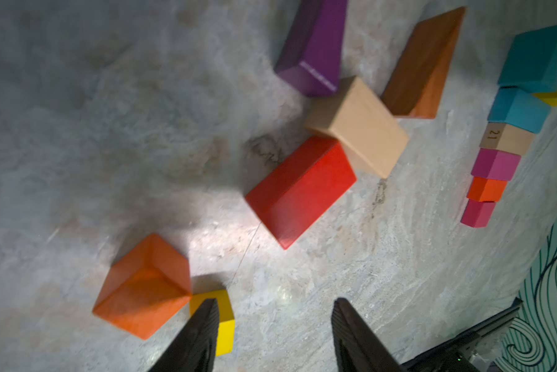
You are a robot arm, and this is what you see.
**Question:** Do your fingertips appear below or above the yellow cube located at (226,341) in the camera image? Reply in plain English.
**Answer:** The fingertips appear above the yellow cube located at (226,341) in the camera image.

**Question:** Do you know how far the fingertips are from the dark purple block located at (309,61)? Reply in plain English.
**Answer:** Looks like 11cm.

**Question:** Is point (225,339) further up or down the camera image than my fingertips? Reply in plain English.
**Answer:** Point (225,339) is further down in the camera image.

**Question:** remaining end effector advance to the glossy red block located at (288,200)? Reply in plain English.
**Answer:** 3cm from the fingertips.

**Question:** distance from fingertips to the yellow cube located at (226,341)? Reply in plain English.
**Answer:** It measures 6cm.

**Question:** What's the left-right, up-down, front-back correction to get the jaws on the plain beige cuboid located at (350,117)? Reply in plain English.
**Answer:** The fingertips need to go 4cm right, 7cm up and 5cm forward.

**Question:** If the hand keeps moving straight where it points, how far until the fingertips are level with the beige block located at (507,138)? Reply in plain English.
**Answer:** 15cm from the fingertips.

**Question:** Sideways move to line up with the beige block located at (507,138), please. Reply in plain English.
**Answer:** Maybe 24cm right.

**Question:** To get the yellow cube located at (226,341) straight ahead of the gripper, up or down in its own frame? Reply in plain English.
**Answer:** In the tool frame, pointing straight at the yellow cube located at (226,341) requires the gripper to move down.

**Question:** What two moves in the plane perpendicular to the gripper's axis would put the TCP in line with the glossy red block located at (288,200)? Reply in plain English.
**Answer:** In the gripper's frame, pointing the fingers straight at the glossy red block located at (288,200) calls for a shift of 1cm right and 3cm up.

